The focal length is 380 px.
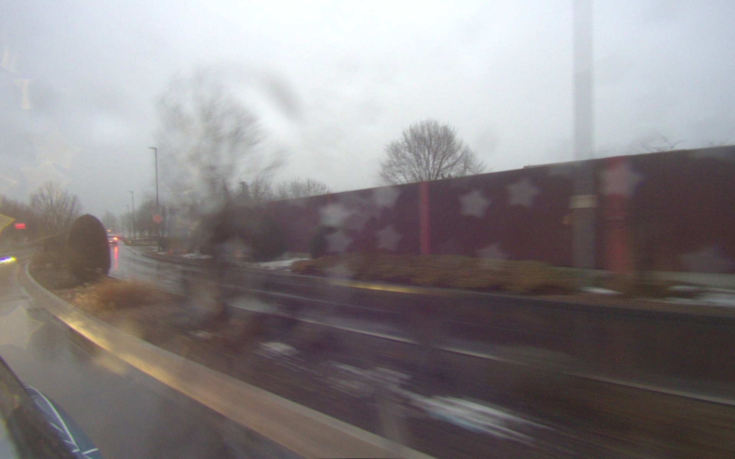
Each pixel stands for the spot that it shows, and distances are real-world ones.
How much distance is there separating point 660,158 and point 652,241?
1.80 metres

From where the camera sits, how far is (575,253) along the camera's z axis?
9.71m

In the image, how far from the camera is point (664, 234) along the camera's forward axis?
27.6 feet

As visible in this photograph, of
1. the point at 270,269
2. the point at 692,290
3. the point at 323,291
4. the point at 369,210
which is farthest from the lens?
the point at 369,210

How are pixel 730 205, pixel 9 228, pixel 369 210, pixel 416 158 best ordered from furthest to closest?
pixel 9 228 > pixel 416 158 > pixel 369 210 > pixel 730 205

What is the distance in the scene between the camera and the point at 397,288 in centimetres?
977

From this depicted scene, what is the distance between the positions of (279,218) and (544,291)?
566cm

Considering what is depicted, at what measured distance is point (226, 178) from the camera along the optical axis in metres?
5.27

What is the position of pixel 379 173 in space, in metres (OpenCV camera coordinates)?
(2.04, -6.15, 44.20)

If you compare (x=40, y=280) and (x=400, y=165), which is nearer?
(x=40, y=280)

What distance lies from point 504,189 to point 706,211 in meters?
4.48

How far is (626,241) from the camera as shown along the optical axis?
8.82m

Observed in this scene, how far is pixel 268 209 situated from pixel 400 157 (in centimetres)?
4257

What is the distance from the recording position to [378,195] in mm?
15329

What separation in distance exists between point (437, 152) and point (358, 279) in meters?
33.2

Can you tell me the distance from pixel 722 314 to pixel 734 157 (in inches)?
149

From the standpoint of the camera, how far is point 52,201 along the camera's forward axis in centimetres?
1654

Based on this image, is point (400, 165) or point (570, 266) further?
point (400, 165)

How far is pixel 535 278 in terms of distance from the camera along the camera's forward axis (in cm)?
821

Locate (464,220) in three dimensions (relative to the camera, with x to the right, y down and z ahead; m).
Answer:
(3.30, -0.25, 12.30)

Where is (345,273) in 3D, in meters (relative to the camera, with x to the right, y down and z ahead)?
(-0.51, 1.36, 11.72)

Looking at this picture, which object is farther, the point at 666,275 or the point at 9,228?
the point at 9,228

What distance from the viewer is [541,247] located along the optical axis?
409 inches
